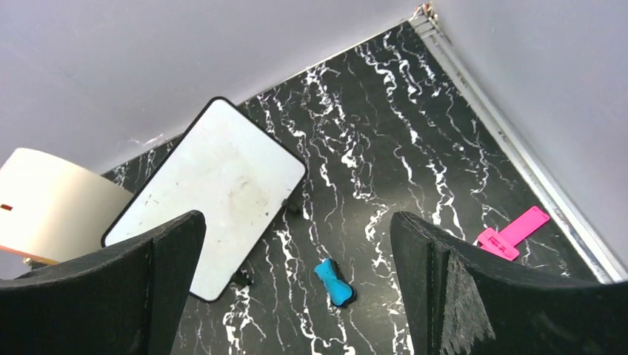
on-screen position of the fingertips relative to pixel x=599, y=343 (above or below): above
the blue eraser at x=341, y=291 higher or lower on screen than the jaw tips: lower
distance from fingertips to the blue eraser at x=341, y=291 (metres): 0.35
